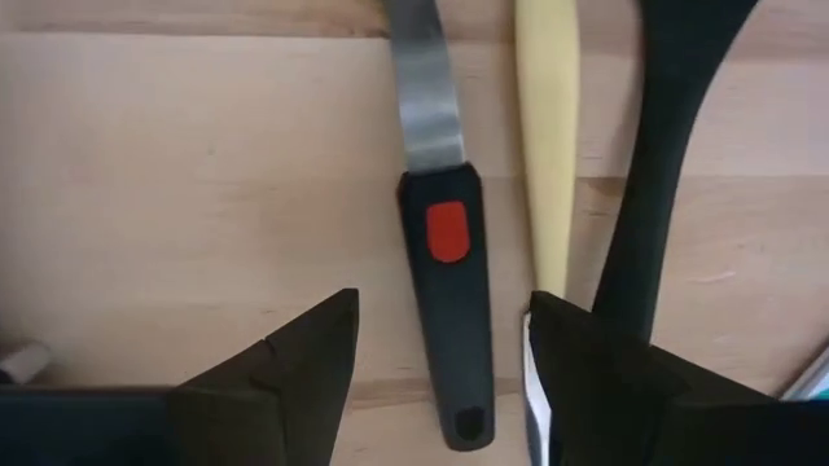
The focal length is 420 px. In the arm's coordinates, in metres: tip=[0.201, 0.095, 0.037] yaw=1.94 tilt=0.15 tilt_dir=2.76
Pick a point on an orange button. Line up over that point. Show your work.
Orange button: pixel (447, 228)
Going straight down, the gripper lands at: (434, 270)
Gap right in the picture ~ 0.004 m
Gap up in the picture ~ 0.015 m
Picture right, in the arm's axes = (cos(yaw), sin(yaw)) = (cos(1.94), sin(1.94)) = (-0.361, 0.933)
Picture up, in the arm's axes = (-sin(yaw), cos(yaw)) = (-0.933, -0.361)
Move = gap right * picture right + gap up * picture up = 0.004 * (-0.361, 0.933) + 0.015 * (-0.933, -0.361) = (-0.015, -0.002) m
Target = tip + move = (0.201, 0.095) + (-0.015, -0.002) = (0.186, 0.093) m
Length of the move = sqrt((-0.015)**2 + (-0.002)**2) = 0.015 m
Already lined up (within 0.02 m)? 0.015 < 0.02, so yes
